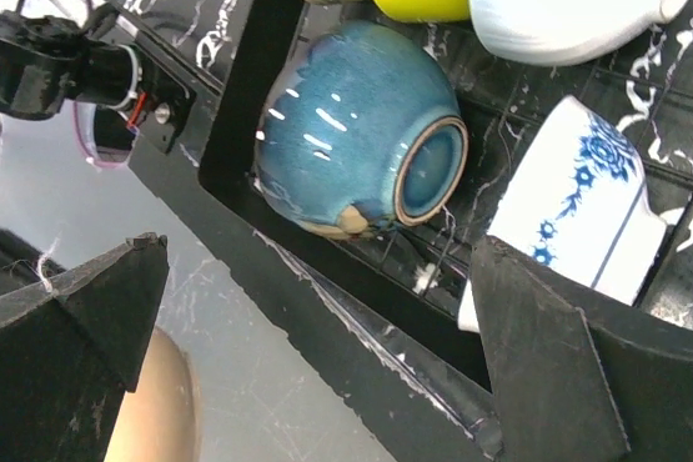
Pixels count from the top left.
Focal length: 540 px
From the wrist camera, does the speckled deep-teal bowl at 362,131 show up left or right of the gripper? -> right
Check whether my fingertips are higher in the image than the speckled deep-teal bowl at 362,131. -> no
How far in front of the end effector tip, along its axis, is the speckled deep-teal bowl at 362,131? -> 0.096 m
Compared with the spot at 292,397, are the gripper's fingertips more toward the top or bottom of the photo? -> top
